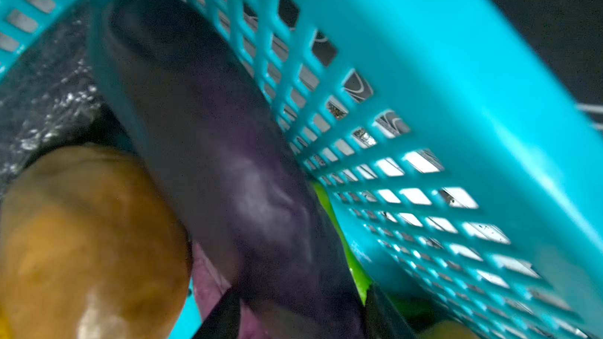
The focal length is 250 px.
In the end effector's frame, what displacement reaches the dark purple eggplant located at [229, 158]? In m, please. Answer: left by 0.020 meters, up by 0.056 meters, forward by 0.002 meters
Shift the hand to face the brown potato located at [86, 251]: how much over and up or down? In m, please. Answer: left by 0.067 meters, up by 0.028 meters
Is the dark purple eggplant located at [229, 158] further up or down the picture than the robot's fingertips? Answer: up
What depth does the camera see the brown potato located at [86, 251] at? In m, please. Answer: 0.078 meters
